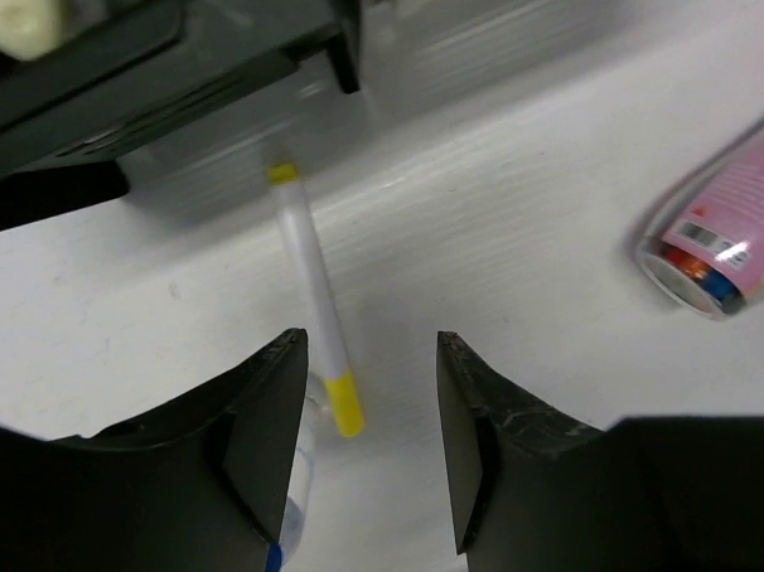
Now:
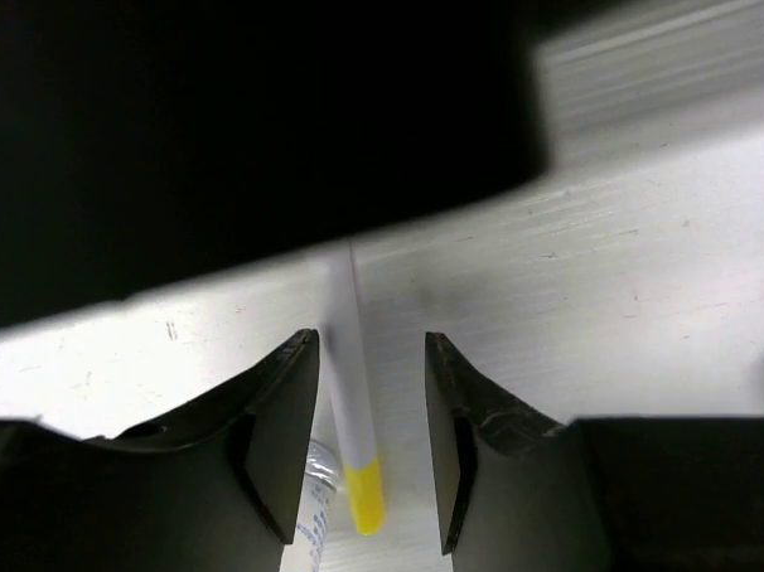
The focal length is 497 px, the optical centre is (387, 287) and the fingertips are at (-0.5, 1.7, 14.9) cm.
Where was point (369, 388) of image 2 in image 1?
[338, 314]
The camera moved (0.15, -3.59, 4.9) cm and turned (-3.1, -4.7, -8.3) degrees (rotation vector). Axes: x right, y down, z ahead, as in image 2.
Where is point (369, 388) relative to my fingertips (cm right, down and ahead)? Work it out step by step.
In image 1: (338, 314)
Lens distortion: small
With the camera's turn undone = (338, 314) rotated by (3.1, 4.7, 8.3) degrees = (377, 283)
Parallax in y = 283 - 388 = -105 px
Pixels from centre = 283 - 287 = -4 px
Depth = (focal length × move down - pixels from centre × move ahead) / parallax = (497 × (-3.59) - (-4) × 4.9) / (-105) = (-1784.23 - (-19.6)) / (-105) = -1764.63 / (-105) = 16.8 cm
Right of the camera = (x - centre x) × depth / focal length = (369 - 387) × 16.8 / 497 = -0.6 cm
Down from the camera = (y - centre y) × depth / focal length = (388 - 287) × 16.8 / 497 = 3.4 cm
Offset = (right, down, depth) - fingertips = (-0.6, 3.4, 16.8) - (-0.5, 1.7, 14.9) = (-0.1, 1.7, 1.9) cm
Between the fingers? no
